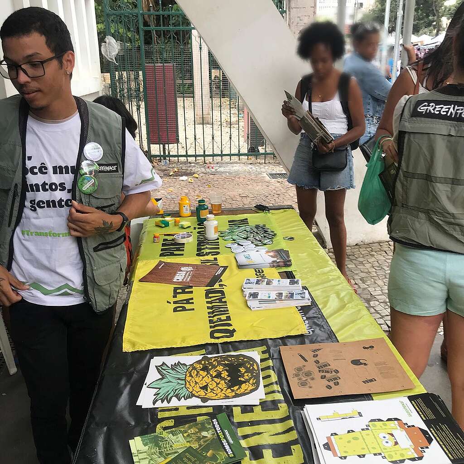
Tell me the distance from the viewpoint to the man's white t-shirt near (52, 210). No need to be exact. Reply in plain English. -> Relative to the camera, the man's white t-shirt near (52, 210) sits at a depth of 2.3 metres.
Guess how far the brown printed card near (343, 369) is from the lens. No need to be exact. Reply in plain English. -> From the lens, the brown printed card near (343, 369) is about 2.3 metres away.
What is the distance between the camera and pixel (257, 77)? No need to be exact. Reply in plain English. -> The depth at pixel (257, 77) is 4.2 metres.
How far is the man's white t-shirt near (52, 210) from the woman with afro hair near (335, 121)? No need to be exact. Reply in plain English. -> The real-world distance between the man's white t-shirt near (52, 210) and the woman with afro hair near (335, 121) is approximately 1.8 metres.
